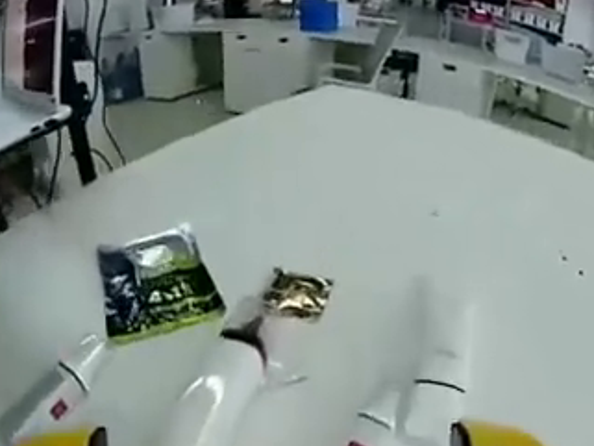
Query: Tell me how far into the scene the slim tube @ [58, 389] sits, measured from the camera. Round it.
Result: ~26 centimetres
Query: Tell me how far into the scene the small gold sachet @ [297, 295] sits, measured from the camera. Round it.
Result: ~39 centimetres
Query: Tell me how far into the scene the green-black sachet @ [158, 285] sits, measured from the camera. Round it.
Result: ~39 centimetres
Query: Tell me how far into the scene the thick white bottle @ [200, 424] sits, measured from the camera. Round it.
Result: ~24 centimetres
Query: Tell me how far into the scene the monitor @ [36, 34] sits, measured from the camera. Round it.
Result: ~47 centimetres
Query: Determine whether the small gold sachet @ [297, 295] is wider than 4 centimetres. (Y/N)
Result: Y
